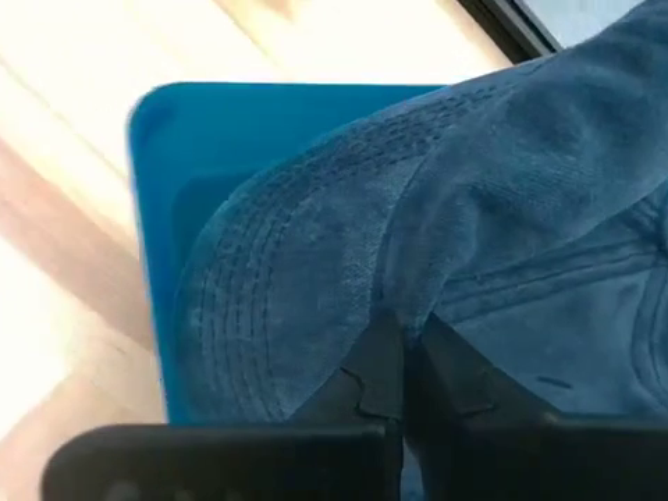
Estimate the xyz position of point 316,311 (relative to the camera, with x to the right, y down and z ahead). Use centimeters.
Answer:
(-0.4, 1.6, 11.8)

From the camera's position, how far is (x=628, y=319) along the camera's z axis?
13.9 cm

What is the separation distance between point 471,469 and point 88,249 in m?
0.19

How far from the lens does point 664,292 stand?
141 mm

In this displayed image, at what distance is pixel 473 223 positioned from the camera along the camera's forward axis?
0.11 metres

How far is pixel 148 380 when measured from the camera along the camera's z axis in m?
0.19

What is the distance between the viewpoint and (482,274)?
0.13 m

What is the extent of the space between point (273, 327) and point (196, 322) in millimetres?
22

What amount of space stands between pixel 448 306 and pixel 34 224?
172 mm

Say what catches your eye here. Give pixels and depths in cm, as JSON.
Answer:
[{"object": "stitched brim", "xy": [265, 237], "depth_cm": 12.4}]

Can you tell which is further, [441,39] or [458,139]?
[441,39]

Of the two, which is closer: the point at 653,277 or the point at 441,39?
the point at 653,277

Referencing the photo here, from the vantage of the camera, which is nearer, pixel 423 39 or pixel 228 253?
pixel 228 253

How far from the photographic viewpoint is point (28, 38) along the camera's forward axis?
206 mm

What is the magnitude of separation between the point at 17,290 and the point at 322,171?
0.470 feet

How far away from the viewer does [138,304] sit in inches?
7.79

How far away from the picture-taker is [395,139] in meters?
0.12

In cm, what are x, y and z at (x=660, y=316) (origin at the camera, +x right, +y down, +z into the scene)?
(10.6, 2.1, 14.0)
